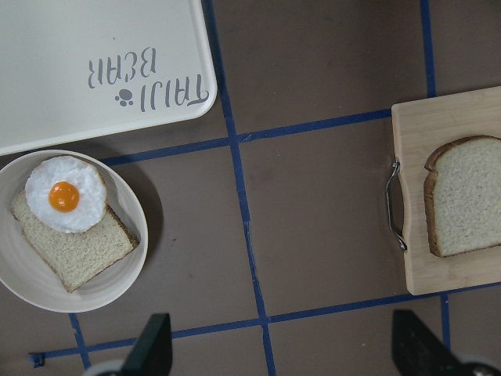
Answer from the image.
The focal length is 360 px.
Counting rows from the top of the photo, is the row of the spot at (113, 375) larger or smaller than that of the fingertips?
Larger
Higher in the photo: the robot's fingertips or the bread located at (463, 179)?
The bread located at (463, 179)
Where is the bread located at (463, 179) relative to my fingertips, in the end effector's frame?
Right by 23.0 cm / up by 3.8 cm / forward by 26.3 cm
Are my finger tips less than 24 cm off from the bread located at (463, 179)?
Nope
